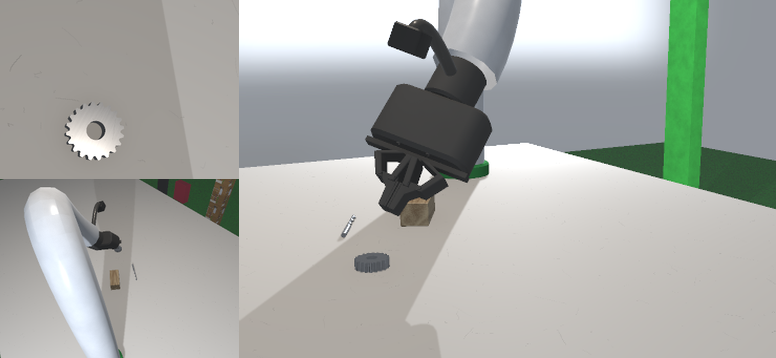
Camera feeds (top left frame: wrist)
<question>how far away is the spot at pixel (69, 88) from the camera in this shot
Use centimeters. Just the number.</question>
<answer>20.3</answer>
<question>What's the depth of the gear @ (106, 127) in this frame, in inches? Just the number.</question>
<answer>7.6</answer>
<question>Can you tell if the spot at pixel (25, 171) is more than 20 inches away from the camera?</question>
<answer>No.</answer>
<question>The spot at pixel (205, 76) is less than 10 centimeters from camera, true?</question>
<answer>No.</answer>
